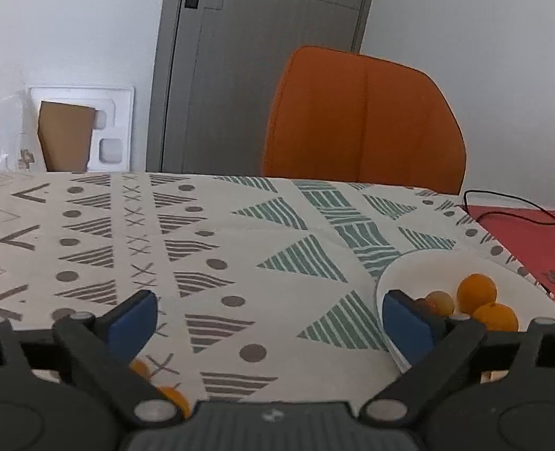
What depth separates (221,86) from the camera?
1557 millimetres

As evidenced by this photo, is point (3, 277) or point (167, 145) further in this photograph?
point (167, 145)

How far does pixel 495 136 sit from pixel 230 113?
3.512ft

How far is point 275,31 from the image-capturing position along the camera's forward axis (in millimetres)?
1499

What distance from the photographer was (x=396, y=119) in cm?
80.2

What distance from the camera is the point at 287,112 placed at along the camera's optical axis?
0.668 m

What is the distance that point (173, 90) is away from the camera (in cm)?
150.5

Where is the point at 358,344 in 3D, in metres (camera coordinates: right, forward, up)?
(0.060, 0.283, -0.089)

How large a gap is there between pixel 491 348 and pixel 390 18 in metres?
1.648

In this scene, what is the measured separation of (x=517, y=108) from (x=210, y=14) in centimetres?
116.4

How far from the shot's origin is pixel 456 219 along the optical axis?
492 millimetres

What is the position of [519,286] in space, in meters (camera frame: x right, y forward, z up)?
(0.235, 0.330, -0.063)

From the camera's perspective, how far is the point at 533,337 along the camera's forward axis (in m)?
0.080

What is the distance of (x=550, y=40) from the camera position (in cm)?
76.2

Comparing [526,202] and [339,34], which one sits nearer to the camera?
[526,202]

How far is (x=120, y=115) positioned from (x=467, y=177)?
1314 mm

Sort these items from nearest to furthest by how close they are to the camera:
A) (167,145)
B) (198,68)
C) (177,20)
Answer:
(177,20)
(198,68)
(167,145)

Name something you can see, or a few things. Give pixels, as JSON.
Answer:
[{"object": "orange fruit", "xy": [175, 398]}]
